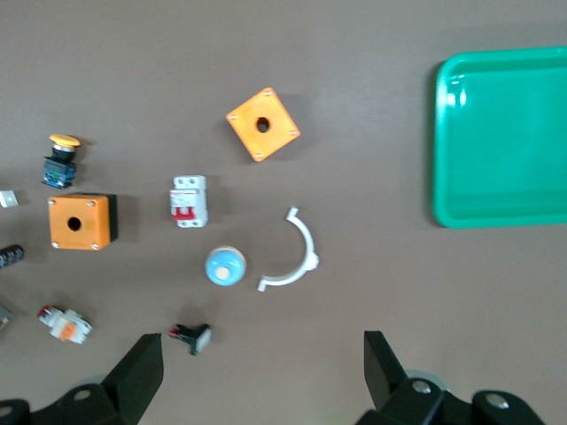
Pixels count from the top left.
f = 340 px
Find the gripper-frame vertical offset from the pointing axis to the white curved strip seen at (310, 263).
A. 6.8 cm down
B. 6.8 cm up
A

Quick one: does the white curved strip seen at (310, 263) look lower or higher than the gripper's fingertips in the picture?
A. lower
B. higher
B

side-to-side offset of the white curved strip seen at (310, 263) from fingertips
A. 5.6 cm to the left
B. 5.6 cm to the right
B

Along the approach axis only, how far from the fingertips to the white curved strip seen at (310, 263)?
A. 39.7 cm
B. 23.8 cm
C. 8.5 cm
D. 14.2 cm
A

